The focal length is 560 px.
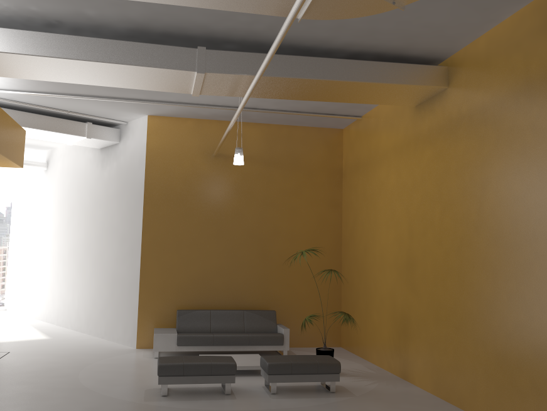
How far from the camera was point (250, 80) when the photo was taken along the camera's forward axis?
280 inches

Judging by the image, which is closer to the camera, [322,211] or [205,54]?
[205,54]

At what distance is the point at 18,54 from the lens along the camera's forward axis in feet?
20.9

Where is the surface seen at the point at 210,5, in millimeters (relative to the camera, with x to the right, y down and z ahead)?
(-587, -1867, 5157)

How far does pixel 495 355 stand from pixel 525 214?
64.0 inches

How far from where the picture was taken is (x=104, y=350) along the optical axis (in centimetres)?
1023

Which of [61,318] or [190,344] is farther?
[61,318]

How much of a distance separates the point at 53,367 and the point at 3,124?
3883 millimetres

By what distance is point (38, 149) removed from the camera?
15014mm

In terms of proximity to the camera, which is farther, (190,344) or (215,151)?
(215,151)

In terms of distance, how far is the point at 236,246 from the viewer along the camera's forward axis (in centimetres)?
1108

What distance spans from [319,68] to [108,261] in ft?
22.3

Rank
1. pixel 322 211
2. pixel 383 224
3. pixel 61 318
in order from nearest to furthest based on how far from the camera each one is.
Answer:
pixel 383 224 < pixel 322 211 < pixel 61 318

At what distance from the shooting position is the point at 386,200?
9341 millimetres

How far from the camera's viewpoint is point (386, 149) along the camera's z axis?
9425mm

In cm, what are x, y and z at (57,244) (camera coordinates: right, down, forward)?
(-541, 97, 1395)

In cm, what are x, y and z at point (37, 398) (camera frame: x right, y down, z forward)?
(-287, 235, 683)

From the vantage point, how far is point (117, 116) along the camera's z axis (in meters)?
11.1

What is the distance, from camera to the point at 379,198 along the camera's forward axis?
964 centimetres

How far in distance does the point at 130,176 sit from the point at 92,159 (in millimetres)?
2045

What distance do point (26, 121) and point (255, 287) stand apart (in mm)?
5424

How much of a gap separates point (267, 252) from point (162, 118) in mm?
3403

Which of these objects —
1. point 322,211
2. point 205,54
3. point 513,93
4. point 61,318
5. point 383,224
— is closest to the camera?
point 513,93
